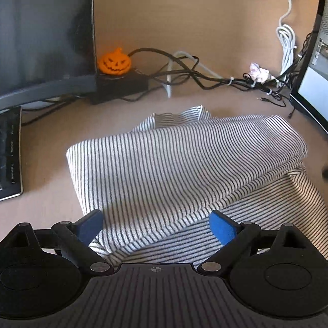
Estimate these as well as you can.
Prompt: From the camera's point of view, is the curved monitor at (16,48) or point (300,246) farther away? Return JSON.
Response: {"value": "curved monitor at (16,48)"}

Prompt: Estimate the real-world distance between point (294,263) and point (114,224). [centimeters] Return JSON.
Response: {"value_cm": 13.2}

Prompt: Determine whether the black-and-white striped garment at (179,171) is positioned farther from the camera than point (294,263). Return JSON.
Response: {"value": true}

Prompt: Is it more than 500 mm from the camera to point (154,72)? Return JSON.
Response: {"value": false}

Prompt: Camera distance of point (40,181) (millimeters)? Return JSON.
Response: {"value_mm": 190}

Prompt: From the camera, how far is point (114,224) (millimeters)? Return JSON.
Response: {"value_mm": 146}

